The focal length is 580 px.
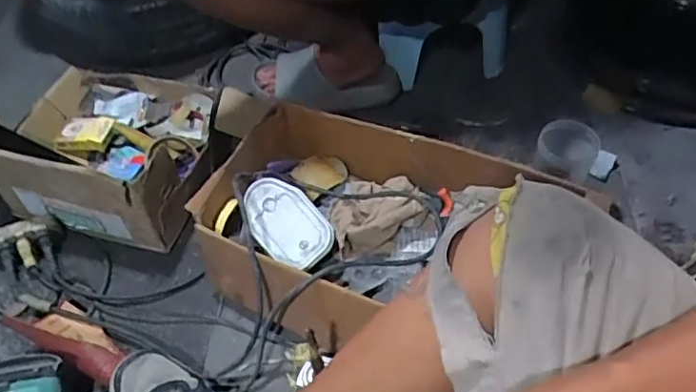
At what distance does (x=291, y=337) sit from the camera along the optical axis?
0.780 meters

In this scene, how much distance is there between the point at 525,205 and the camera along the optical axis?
1.395 ft

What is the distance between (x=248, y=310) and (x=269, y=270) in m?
0.116

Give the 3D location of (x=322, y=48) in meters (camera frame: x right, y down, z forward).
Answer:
(-0.042, -0.240, 0.942)

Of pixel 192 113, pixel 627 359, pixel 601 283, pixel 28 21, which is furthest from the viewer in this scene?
pixel 28 21

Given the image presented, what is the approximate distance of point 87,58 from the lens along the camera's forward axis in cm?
113.6

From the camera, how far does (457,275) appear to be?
450mm

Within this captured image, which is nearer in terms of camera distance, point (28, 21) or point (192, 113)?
point (192, 113)

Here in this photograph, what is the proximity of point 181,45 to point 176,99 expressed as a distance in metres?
0.154

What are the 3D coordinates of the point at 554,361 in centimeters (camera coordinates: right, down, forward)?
(13.6, 10.9, 38.8)

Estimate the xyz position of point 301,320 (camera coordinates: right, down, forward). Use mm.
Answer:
(-59, 156, 733)

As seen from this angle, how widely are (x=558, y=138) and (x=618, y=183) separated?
0.149 metres

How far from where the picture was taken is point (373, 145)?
849mm

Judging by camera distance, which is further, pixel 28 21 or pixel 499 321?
pixel 28 21

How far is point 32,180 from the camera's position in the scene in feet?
2.658

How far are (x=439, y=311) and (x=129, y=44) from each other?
3.025 feet

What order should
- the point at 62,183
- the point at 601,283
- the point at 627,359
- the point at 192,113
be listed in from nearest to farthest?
the point at 627,359, the point at 601,283, the point at 62,183, the point at 192,113

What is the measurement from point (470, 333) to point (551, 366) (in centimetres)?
6.9

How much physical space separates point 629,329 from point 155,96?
2.946 ft

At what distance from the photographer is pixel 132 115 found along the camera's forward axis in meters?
1.000

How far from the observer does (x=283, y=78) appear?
104.1 centimetres

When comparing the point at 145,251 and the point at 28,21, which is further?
the point at 28,21

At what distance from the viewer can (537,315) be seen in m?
0.394
